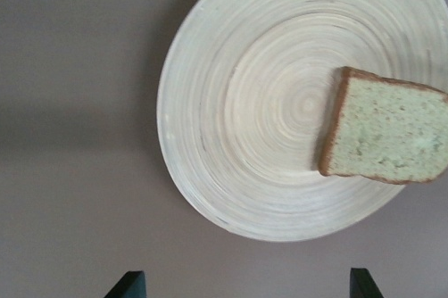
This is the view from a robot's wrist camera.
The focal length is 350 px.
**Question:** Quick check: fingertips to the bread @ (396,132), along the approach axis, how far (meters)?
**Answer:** approx. 0.202 m

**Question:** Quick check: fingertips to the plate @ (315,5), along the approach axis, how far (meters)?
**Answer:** approx. 0.155 m

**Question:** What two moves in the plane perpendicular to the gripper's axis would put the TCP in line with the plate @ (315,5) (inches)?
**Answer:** right: 1.9 in / up: 6.8 in

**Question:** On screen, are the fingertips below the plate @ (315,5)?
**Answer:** yes

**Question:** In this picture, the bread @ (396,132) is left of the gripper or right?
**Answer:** right

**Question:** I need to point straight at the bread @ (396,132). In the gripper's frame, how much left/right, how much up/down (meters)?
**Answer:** right: 0.141 m / up: 0.059 m

